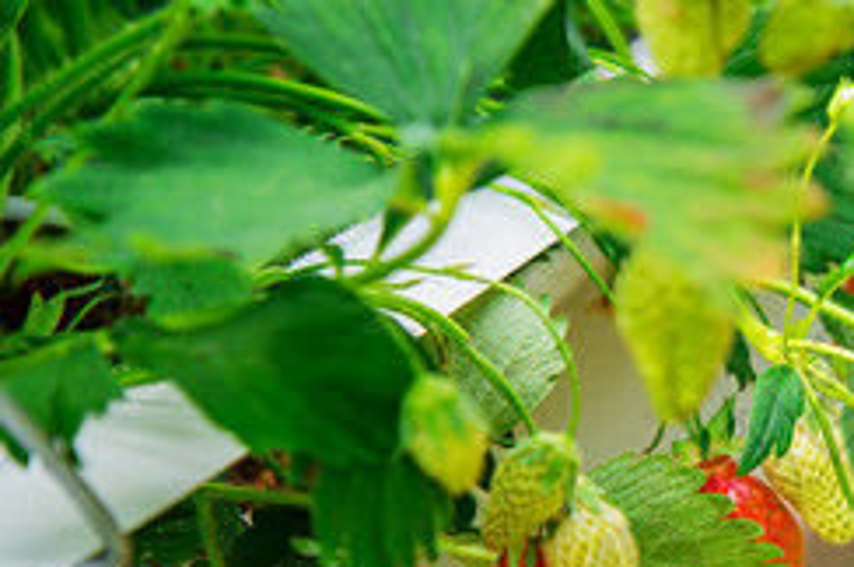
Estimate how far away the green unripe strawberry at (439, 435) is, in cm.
64.3
